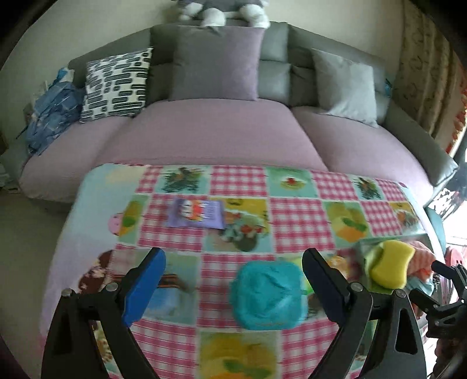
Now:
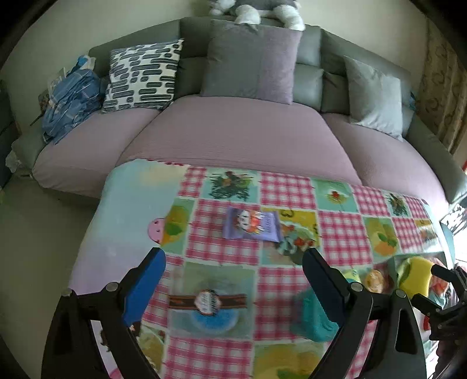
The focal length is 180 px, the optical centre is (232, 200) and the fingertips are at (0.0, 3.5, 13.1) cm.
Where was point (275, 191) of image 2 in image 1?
[225, 181]
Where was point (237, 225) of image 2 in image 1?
[179, 213]
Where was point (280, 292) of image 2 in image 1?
[224, 278]
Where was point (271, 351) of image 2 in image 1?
[216, 339]
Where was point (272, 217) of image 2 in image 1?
[216, 205]
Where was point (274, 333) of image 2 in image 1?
[218, 320]
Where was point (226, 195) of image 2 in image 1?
[177, 188]
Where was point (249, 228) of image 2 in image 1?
[191, 216]
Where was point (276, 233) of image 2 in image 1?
[220, 220]
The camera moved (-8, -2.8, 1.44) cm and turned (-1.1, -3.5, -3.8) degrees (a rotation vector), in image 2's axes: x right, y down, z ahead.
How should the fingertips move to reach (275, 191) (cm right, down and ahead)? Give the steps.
In image 1: (225, 181)
Lens distortion: small
Corrected for the turn = (225, 181) rotated by (1.1, 3.5, 3.8) degrees = (237, 177)
Parallax in x = 237 − 275 = -38 px
Pixels from centre = 237 − 232 = 5 px
Depth = (focal length × move right − pixels from centre × move ahead) ÷ parallax = (180 × (-8) − 5 × 1.44) ÷ (-38) = (-1440 − 7.2) ÷ (-38) = -1447.2 ÷ (-38) = 38.1 cm
Right of the camera ≈ 9.3 cm
Down from the camera ≈ -2.1 cm
Offset = (right, down, depth) − fingertips = (9.3, -2.1, 38.1) − (0.0, 3.5, 13.1) = (9.3, -5.6, 25.0) cm
Is that point where the fingertips would close? no
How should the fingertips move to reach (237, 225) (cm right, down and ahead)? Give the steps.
In image 1: (179, 213)
Lens distortion: small
Corrected for the turn = (179, 213) rotated by (1.1, 3.5, 3.8) degrees = (190, 206)
Parallax in x = 190 − 237 = -47 px
Pixels from centre = 190 − 232 = -42 px
Depth = (focal length × move right − pixels from centre × move ahead) ÷ parallax = (180 × (-8) − (-42) × 1.44) ÷ (-47) = (-1440 − (-60.48)) ÷ (-47) = -1379.52 ÷ (-47) = 29.4 cm
Right of the camera = (x − centre x) × depth ÷ focal length = (237 − 232) × 29.4 ÷ 180 = 0.8 cm
Down from the camera = (y − centre y) × depth ÷ focal length = (225 − 200) × 29.4 ÷ 180 = 4.1 cm
Offset = (right, down, depth) − fingertips = (0.8, 4.1, 29.4) − (0.0, 3.5, 13.1) = (0.8, 0.6, 16.3) cm
Is that point where the fingertips would close? no
